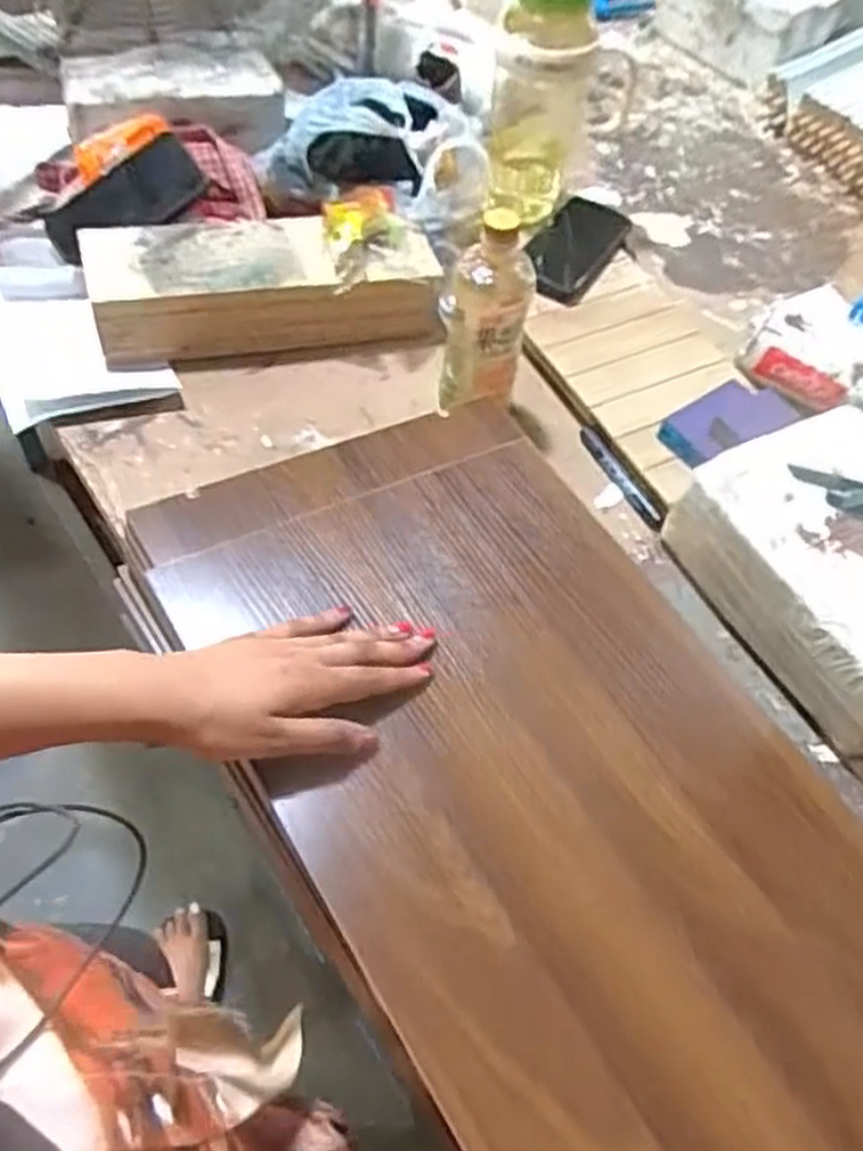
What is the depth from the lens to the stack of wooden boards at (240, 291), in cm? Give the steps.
Edge pixels: (89, 300), (443, 275)
True size across the view ≈ 35.4 cm
Size in pixels = sqrt((443 - 89)^2 + (300 - 275)^2) = 355 px
Focal length ≈ 880 px
Distance from the camera = focal length * true size / size in pixels = 880 * 35.4 / 355 = 87.8 cm
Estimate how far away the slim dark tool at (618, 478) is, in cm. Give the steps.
Edge pixels: (582, 426), (661, 528)
True size across the view ≈ 12.2 cm
Size in pixels = sqrt((661 - 582)^2 + (528 - 426)^2) = 129 px
Distance from the camera = focal length * true size / size in pixels = 880 * 12.2 / 129 = 83.2 cm
